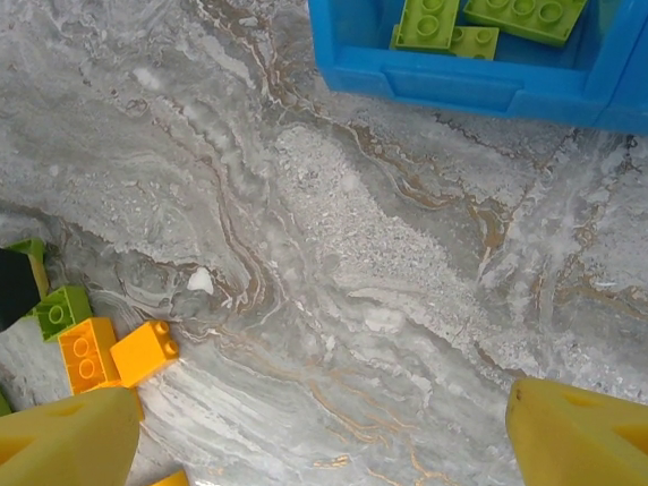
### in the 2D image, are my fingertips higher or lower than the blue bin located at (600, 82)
lower

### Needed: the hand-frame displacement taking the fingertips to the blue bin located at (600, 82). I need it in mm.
right by 130 mm / up by 50 mm / forward by 143 mm

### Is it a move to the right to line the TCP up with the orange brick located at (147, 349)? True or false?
false

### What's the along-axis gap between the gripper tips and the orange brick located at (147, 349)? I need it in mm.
173 mm

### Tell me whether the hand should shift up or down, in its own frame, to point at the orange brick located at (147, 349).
down

